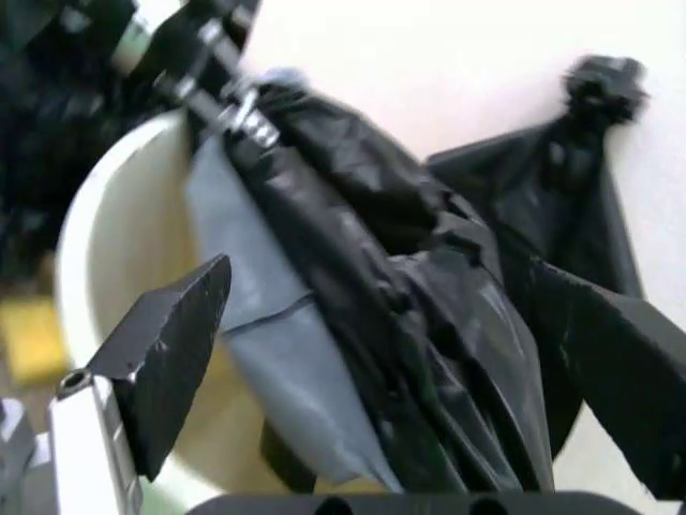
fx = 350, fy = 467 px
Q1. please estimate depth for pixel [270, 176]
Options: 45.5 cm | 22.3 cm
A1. 22.3 cm

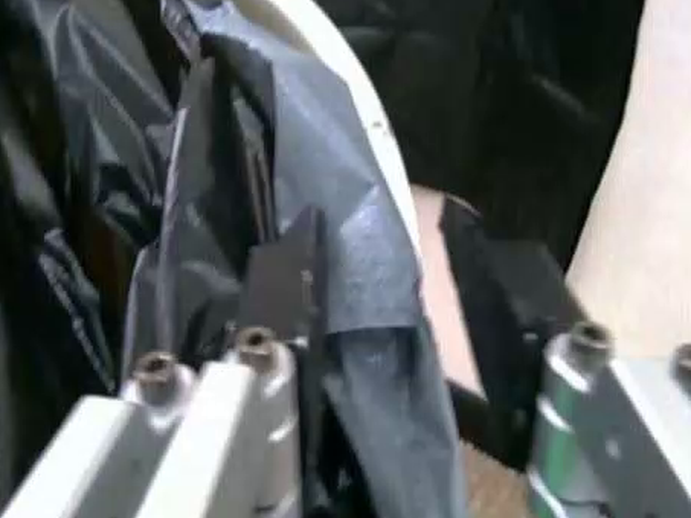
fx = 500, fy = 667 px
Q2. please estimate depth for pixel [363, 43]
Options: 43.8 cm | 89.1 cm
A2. 43.8 cm

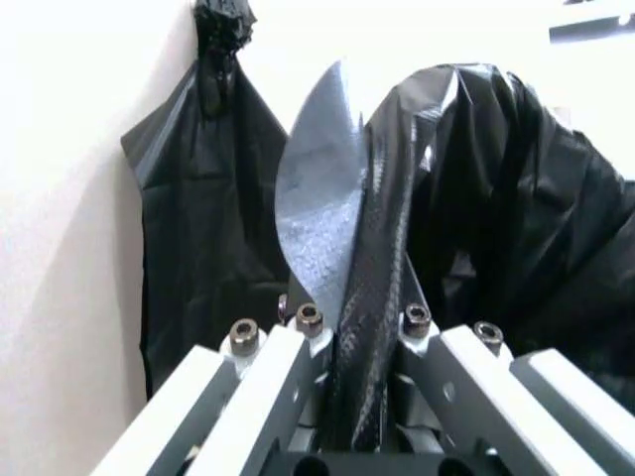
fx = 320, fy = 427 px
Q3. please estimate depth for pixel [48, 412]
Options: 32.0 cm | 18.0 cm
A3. 32.0 cm

